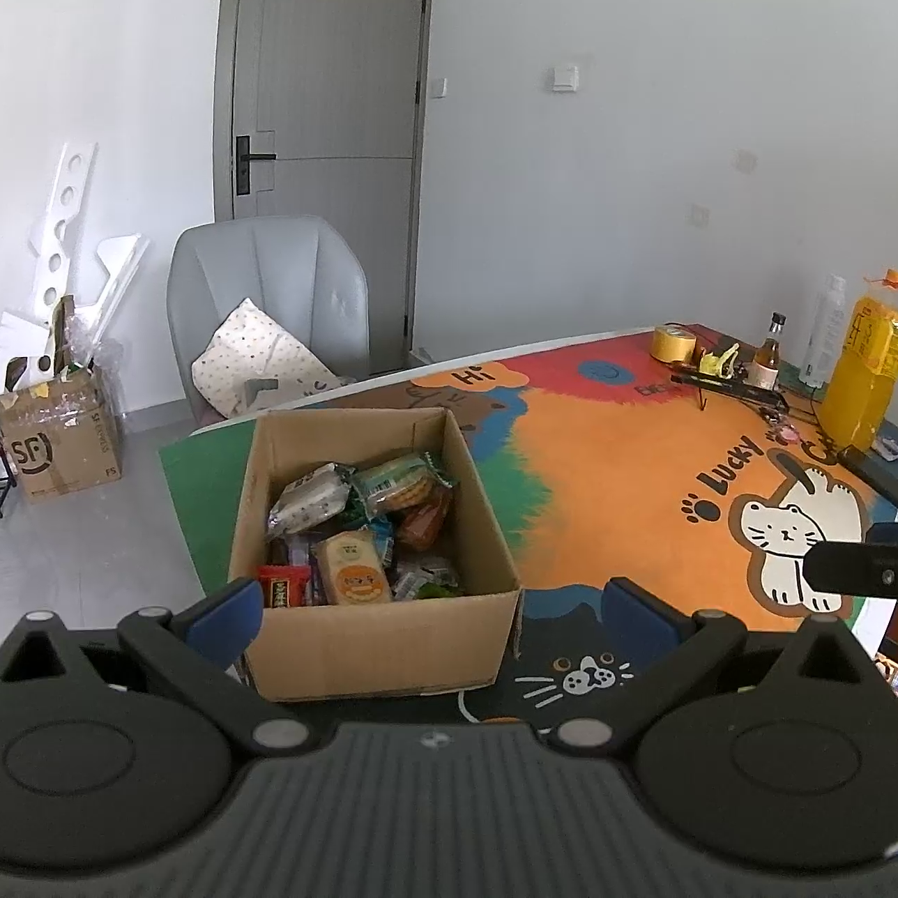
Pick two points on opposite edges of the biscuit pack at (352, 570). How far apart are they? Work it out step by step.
Actual size ≈ 4.0 cm
Edges: (321, 580), (381, 563)
Size in the image = √((381 − 321)² + (580 − 563)²) = 62 px
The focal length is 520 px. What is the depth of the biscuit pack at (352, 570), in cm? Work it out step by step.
Distance = focal length × actual size / size in the image = 520 × 4.0 / 62 = 33.5 cm
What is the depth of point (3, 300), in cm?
127.3
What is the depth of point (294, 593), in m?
0.299
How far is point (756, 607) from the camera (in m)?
0.372
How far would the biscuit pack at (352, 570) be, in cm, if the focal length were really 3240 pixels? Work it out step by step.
Distance = focal length × actual size / size in the image = 3240 × 4.0 / 62 = 209.0 cm
